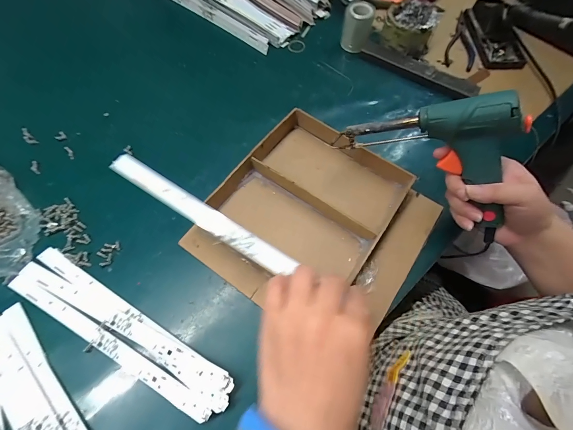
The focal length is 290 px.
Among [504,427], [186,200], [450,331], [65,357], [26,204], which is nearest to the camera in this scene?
[504,427]

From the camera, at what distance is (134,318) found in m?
0.329

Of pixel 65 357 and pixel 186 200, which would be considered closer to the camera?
pixel 186 200

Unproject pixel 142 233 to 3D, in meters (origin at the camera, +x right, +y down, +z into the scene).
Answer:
(-0.190, 0.025, 0.383)

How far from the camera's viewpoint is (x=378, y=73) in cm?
51.6

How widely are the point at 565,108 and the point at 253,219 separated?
1.799ft

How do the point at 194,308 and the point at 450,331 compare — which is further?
the point at 194,308

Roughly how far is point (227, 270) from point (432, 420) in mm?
253

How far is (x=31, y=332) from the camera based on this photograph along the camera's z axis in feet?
1.081

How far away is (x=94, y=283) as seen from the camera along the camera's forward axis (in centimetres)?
35.3

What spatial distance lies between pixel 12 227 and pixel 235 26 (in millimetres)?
490

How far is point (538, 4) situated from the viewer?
1.584 feet

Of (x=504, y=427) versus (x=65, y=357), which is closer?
(x=504, y=427)

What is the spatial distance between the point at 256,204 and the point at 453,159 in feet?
0.804

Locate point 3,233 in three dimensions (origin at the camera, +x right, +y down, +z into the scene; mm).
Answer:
(-365, 24, 376)

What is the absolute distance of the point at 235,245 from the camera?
279 millimetres

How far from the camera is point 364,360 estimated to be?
0.187 metres

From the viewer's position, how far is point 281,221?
39.5 centimetres

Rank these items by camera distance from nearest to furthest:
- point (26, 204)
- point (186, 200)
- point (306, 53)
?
point (186, 200) < point (26, 204) < point (306, 53)

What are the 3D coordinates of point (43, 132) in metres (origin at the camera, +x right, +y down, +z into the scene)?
(-0.373, -0.126, 0.447)

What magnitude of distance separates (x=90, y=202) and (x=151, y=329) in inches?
8.01

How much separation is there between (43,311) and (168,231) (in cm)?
16.2

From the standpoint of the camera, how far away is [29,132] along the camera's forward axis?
44.5 centimetres
